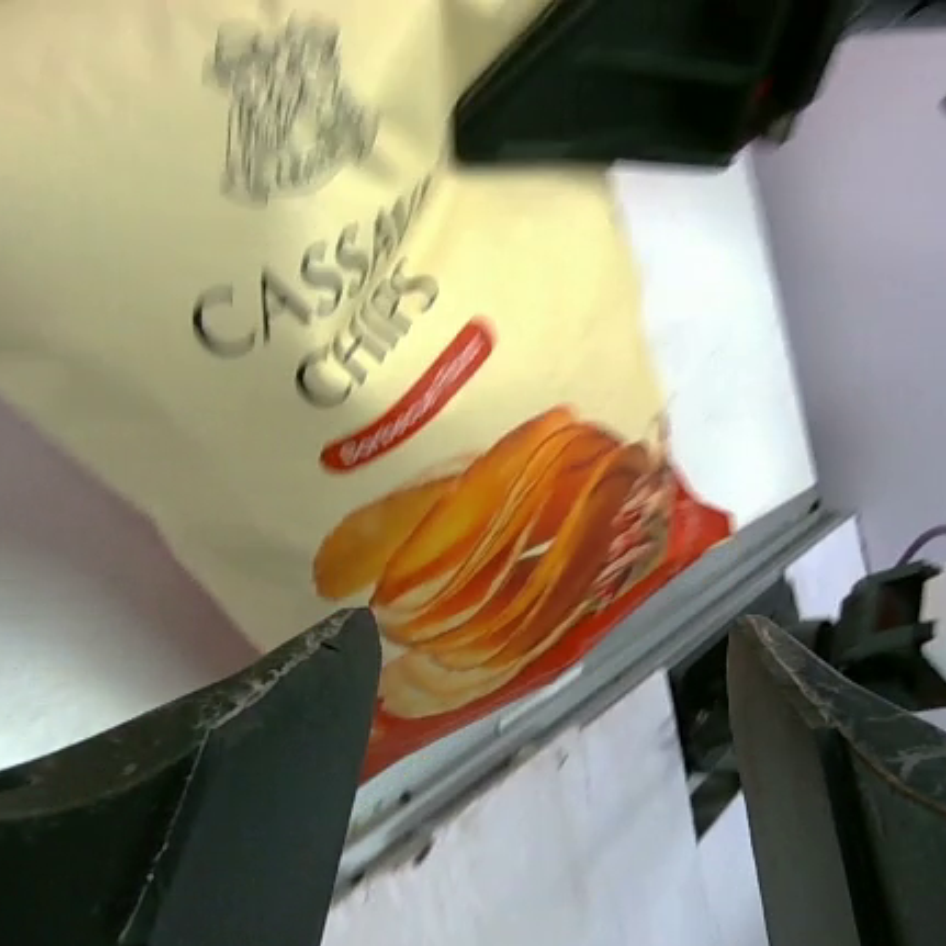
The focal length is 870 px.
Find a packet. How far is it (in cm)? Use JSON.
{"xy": [356, 361], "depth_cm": 17.8}
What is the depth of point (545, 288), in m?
0.215
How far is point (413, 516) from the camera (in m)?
0.205
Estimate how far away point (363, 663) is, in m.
0.142
